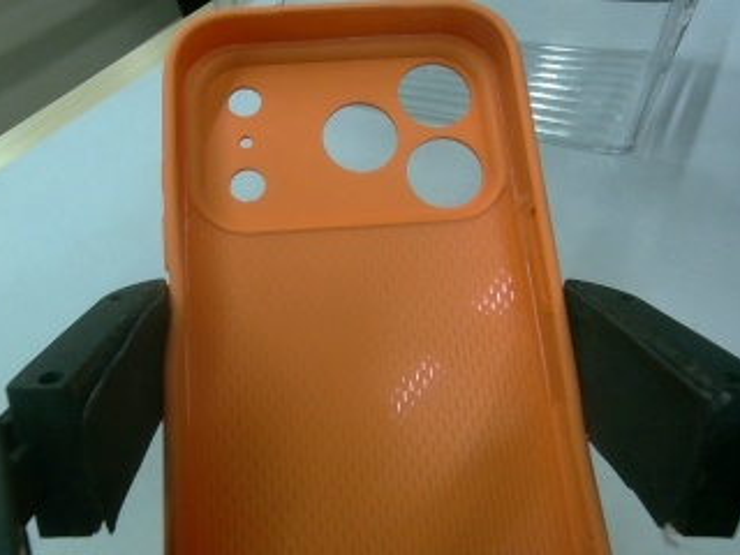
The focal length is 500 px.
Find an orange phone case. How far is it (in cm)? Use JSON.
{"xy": [373, 424], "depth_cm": 8.9}
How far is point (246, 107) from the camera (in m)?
0.103
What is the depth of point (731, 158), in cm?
22.0
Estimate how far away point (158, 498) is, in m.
0.174
